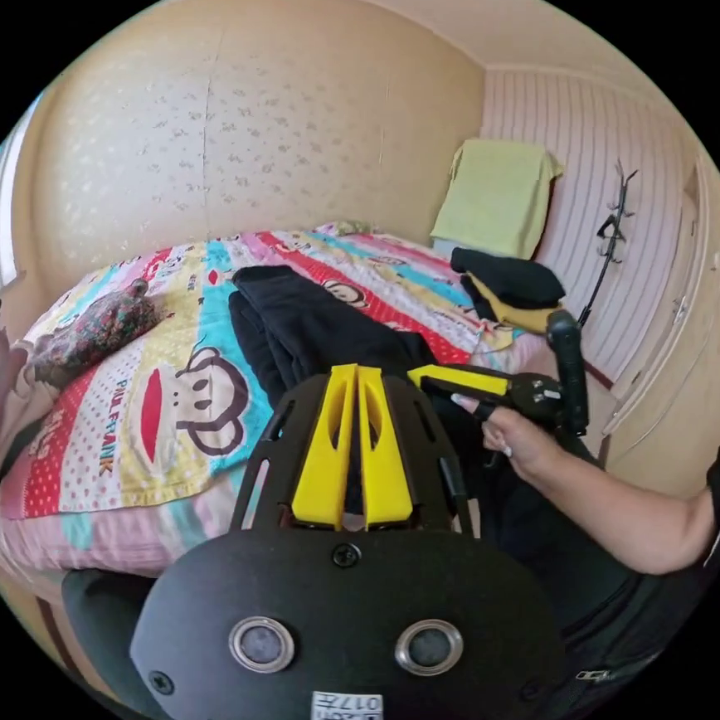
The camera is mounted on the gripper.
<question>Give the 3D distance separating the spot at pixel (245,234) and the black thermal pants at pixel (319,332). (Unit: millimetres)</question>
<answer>1621 millimetres</answer>
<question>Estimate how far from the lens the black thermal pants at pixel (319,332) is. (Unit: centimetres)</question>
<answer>32.2 centimetres</answer>
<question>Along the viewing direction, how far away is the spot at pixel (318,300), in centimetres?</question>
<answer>39.2 centimetres</answer>
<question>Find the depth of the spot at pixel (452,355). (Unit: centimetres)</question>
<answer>42.0 centimetres</answer>
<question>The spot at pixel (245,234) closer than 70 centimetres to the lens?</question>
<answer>no</answer>
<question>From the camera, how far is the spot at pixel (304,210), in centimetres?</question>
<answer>160.2 centimetres</answer>
